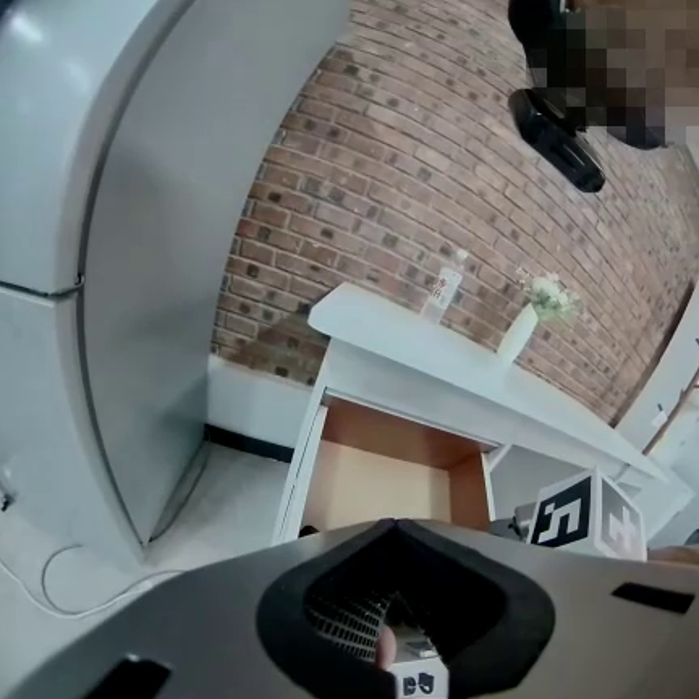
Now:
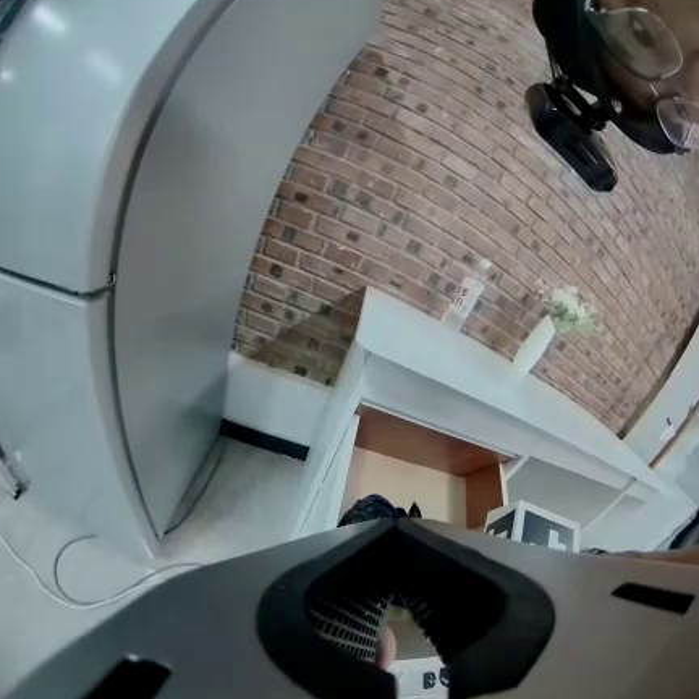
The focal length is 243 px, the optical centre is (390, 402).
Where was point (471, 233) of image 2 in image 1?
[448, 225]
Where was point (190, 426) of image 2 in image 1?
[171, 432]
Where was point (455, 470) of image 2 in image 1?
[437, 462]
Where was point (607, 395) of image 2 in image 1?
[596, 384]
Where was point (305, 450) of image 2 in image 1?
[289, 452]
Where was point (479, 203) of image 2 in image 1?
[454, 194]
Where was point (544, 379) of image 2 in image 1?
[530, 369]
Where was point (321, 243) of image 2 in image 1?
[296, 241]
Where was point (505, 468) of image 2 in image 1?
[488, 458]
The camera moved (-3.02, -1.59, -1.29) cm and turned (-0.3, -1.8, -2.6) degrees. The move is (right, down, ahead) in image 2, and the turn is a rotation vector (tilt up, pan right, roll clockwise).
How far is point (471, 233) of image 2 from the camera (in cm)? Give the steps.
Match in image 1: (448, 225)
Lens distortion: too large to triangulate
Estimated depth ≈ 65.0 cm
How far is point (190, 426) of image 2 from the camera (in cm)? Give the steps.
Match in image 1: (171, 432)
Lens distortion: too large to triangulate
Estimated depth ≈ 54.9 cm
